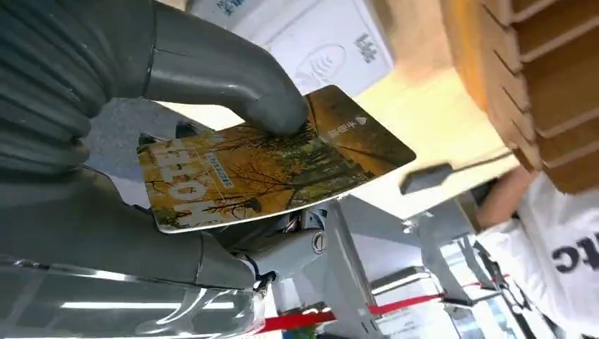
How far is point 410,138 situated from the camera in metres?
0.37

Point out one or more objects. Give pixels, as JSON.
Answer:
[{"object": "card", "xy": [268, 166]}]
